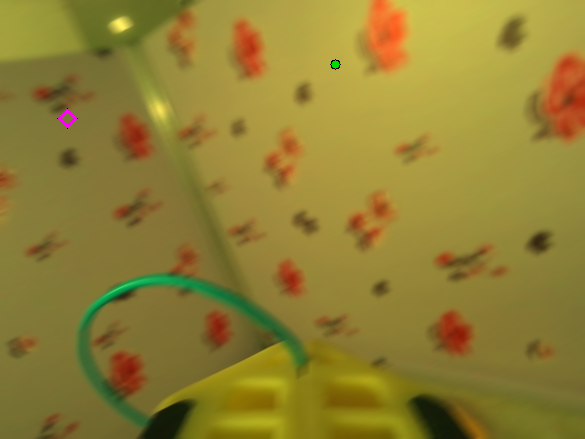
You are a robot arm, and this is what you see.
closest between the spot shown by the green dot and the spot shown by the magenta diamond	spot shown by the green dot
